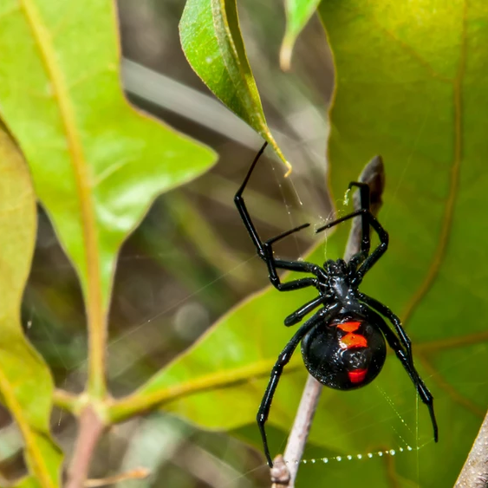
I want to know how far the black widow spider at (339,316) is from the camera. 10.8 centimetres
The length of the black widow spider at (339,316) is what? 3.2 centimetres
